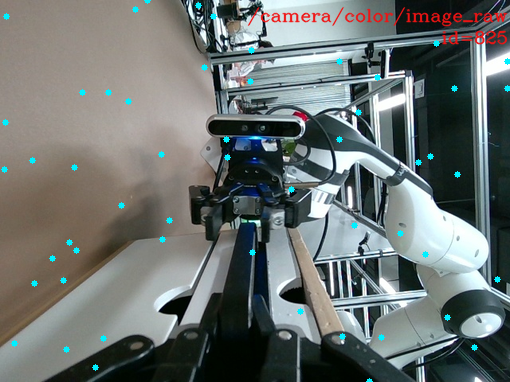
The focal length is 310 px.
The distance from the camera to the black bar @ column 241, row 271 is 0.166 meters.
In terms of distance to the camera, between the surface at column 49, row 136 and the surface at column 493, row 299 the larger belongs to the surface at column 493, row 299.
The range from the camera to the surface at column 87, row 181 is 0.315 meters.
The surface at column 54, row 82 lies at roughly 0.278 meters from the camera.
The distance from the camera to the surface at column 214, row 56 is 1.301 meters.
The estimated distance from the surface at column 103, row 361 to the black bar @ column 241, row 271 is 0.079 meters.
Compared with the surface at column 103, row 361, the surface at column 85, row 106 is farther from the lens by 0.226 meters.
